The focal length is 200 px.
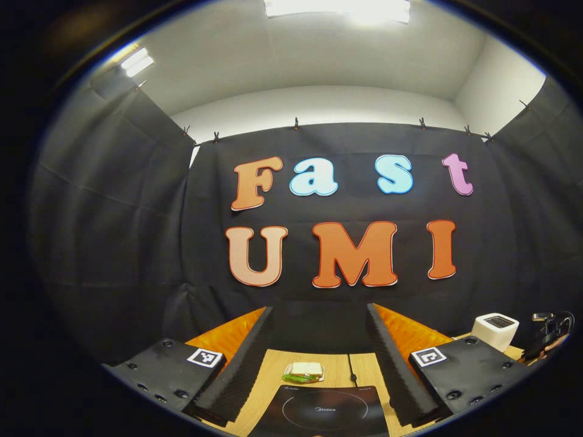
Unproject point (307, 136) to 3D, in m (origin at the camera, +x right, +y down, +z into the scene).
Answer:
(0.070, -0.460, 0.883)

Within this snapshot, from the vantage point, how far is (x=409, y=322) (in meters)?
0.093

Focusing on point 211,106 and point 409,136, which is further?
point 211,106

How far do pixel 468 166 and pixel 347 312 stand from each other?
3.293 feet

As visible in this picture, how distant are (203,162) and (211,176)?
122 mm

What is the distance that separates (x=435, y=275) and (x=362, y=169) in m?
0.609

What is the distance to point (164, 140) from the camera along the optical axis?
2.485 ft

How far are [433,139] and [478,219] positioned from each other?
520mm

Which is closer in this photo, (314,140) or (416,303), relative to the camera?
(416,303)

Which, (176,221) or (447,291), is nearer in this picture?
(447,291)

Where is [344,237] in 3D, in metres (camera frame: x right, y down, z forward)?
(0.208, 0.083, 0.739)

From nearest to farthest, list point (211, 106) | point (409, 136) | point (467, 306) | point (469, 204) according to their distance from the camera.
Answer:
point (467, 306) < point (469, 204) < point (409, 136) < point (211, 106)

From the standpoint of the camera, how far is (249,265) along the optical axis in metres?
0.825

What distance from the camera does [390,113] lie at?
1.448m

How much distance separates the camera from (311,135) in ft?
2.885

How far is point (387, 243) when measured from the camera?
27.00 inches

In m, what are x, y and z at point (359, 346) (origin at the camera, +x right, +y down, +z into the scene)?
(0.267, 0.624, 0.622)

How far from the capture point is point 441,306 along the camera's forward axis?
545 millimetres

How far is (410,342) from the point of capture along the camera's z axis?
0.235 feet

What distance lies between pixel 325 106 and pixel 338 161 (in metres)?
1.245

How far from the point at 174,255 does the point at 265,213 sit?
49.4cm

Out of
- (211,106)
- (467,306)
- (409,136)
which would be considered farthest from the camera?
(211,106)

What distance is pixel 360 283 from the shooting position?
68.8cm
